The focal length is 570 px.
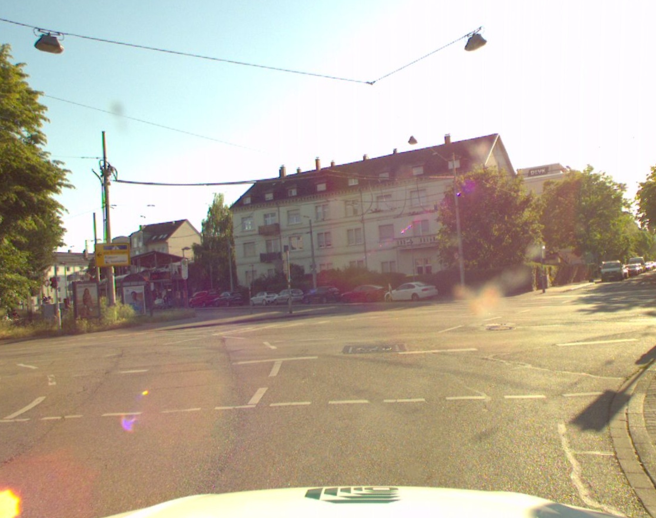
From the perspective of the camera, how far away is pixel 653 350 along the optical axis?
372 inches

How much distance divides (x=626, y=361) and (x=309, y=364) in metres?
5.12

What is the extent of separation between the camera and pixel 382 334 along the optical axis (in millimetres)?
14489

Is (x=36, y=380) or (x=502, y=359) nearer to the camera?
(x=502, y=359)

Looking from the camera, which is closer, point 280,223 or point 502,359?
point 502,359

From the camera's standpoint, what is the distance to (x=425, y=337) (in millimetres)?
13183

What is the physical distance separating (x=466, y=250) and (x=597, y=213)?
34.1m

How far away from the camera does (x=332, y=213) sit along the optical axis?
72.0 meters

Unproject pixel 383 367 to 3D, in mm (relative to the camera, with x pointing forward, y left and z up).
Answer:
(9286, -931, -1765)

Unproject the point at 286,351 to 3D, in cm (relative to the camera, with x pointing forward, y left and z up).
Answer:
(1206, 86, -194)

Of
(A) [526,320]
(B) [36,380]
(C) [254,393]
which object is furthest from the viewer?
(A) [526,320]

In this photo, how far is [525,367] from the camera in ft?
28.4

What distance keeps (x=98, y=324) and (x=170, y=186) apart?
8.07 metres

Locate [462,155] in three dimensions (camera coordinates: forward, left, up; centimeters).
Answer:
(6613, -1575, 1186)

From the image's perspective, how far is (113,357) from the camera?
13.4m

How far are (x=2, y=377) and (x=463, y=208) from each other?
38833 mm

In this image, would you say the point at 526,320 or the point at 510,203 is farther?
the point at 510,203

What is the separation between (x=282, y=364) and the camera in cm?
1013

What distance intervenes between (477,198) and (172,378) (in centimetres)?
3826

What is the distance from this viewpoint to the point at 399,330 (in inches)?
597

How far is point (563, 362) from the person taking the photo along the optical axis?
8897mm

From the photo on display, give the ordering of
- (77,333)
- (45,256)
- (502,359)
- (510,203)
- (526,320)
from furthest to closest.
(510,203), (45,256), (77,333), (526,320), (502,359)

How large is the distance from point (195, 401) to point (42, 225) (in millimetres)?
27262
